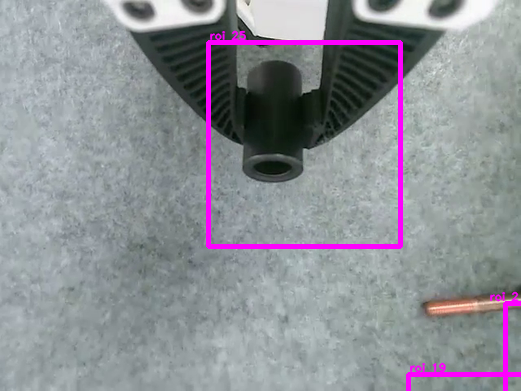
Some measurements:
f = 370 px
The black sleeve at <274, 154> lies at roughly 0.116 m from the camera.
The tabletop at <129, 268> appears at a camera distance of 0.247 m.
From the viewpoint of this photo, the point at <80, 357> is 0.247 m away.
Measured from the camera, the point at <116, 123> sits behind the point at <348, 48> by 0.162 m.
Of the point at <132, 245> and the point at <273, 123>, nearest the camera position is the point at <273, 123>.
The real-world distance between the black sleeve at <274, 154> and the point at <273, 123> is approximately 0.011 m.
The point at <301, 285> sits 0.241 m from the camera.
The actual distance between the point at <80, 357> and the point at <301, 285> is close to 0.156 m.
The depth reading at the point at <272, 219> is 0.243 m.
